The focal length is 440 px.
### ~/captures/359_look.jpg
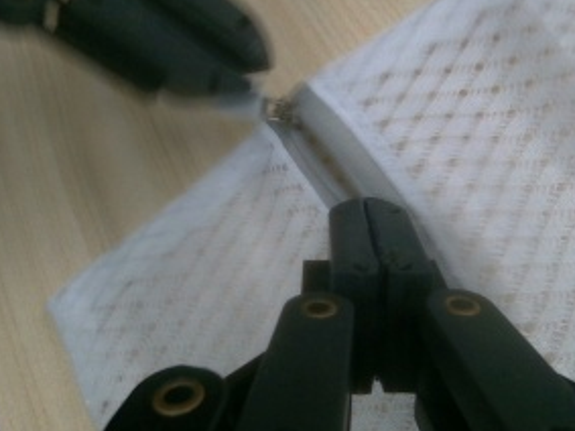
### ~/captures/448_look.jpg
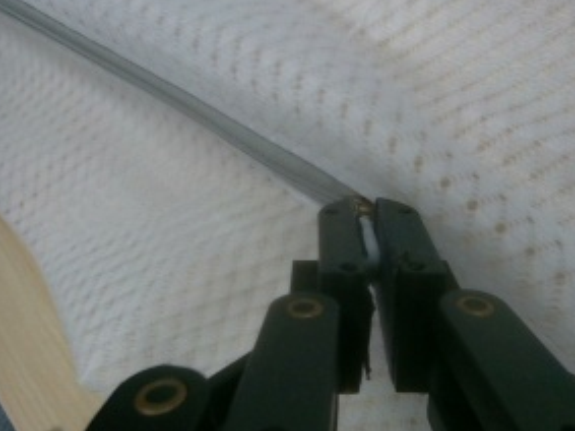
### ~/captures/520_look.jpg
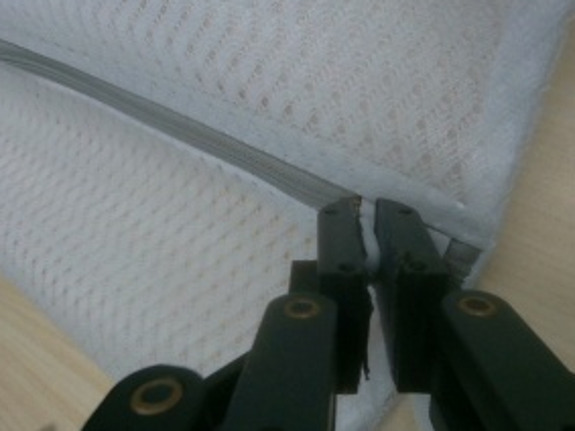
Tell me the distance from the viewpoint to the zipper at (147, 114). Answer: 16.6 centimetres.
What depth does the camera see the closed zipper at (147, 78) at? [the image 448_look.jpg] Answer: 16.5 centimetres.
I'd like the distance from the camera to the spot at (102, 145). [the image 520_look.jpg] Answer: 17.7 centimetres.
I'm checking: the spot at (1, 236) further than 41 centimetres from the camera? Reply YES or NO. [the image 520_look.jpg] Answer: NO.
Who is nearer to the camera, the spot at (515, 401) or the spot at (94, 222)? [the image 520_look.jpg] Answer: The spot at (515, 401).
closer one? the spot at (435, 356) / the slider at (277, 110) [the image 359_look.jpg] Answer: The spot at (435, 356).
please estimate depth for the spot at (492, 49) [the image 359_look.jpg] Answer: 11.1 centimetres.
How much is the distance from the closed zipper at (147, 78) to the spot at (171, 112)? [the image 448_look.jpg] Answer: 1.5 centimetres.
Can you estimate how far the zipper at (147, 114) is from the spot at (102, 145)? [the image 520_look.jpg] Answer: 2.5 centimetres.
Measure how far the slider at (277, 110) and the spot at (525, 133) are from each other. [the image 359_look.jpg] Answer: 6.6 centimetres.
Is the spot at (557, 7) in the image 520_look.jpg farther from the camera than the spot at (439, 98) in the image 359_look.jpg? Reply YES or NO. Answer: NO.
